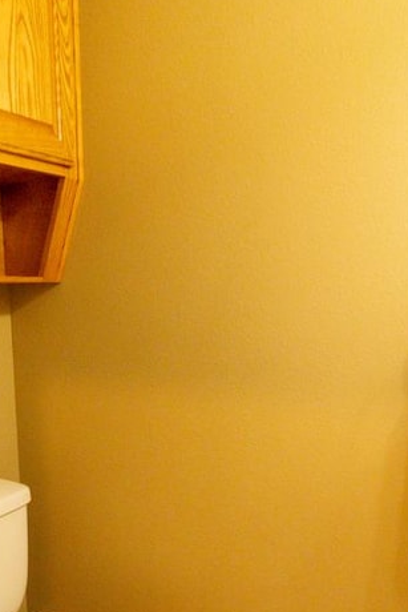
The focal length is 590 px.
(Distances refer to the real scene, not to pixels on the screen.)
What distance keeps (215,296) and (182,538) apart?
0.68 m

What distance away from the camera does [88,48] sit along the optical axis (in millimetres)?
1710

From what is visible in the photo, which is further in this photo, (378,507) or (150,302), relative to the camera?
(150,302)

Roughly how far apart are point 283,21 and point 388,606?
1.36 metres

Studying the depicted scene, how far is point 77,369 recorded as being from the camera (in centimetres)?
176

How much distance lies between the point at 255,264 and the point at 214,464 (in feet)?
1.75

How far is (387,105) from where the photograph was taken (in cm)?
137

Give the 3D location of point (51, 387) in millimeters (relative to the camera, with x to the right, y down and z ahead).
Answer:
(-479, 260, 1804)

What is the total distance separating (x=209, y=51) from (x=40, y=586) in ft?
5.43

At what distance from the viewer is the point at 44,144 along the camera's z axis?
1.59 meters

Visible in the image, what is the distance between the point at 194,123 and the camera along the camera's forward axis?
158cm

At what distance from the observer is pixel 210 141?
1.56 meters

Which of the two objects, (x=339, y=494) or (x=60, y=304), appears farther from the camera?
(x=60, y=304)

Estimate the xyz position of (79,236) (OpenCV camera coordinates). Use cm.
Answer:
(-37, -19, 176)

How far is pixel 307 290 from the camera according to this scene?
57.2 inches

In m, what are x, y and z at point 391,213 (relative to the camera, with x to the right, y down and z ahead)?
(0.39, -0.18, 1.37)

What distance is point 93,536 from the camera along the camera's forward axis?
1.75m

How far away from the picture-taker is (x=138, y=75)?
64.8 inches

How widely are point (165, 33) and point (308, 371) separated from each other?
0.91 m

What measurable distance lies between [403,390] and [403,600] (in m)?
0.49

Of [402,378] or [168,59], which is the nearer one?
[402,378]
